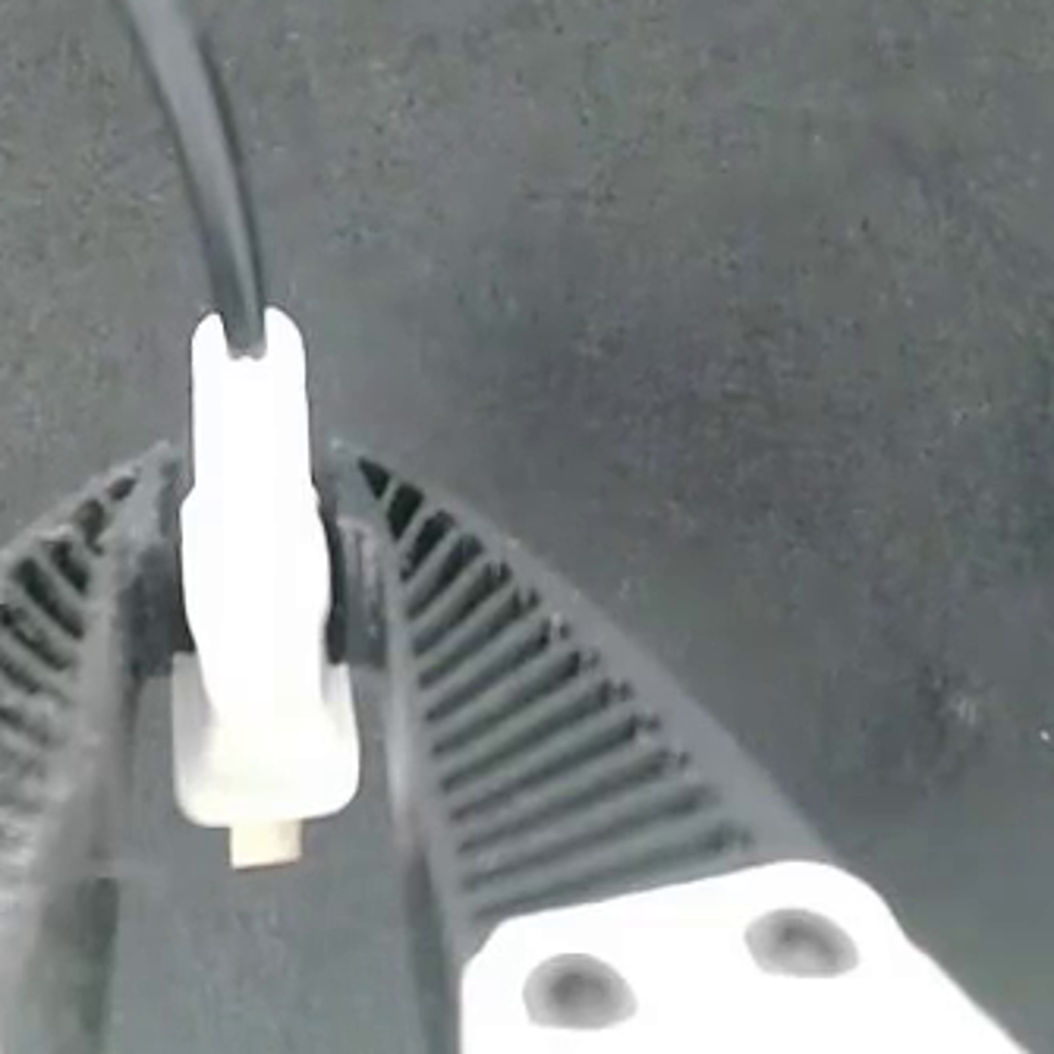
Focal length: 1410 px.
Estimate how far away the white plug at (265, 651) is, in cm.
12.7
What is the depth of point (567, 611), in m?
0.107
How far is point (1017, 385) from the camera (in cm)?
22.8
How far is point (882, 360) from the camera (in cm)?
22.6
